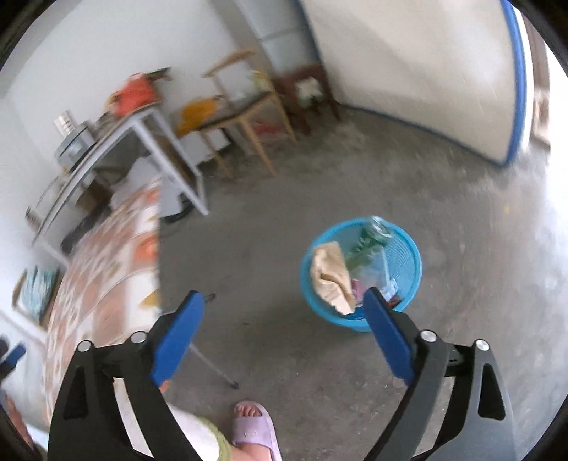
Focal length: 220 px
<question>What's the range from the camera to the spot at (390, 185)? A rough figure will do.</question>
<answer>Around 81cm.</answer>
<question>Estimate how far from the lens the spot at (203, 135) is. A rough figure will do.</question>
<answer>Around 118cm.</answer>
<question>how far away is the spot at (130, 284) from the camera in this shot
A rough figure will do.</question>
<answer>Around 24cm.</answer>
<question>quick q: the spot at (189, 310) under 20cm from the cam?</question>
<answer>Yes.</answer>
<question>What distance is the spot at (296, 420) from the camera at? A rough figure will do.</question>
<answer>Around 42cm.</answer>
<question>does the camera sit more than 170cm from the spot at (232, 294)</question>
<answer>No.</answer>
